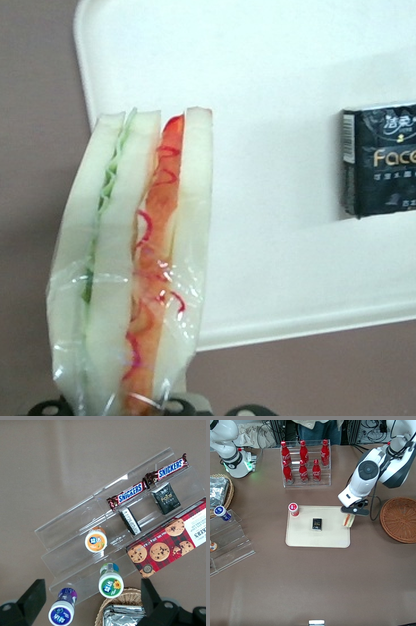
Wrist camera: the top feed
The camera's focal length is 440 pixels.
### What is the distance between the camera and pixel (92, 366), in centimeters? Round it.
about 12 centimeters

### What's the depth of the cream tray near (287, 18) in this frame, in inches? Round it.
about 12 inches

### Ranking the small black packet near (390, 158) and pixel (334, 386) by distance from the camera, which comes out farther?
pixel (334, 386)

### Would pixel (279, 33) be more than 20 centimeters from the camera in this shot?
yes

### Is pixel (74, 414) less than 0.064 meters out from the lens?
no

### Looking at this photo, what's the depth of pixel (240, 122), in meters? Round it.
about 0.31 meters

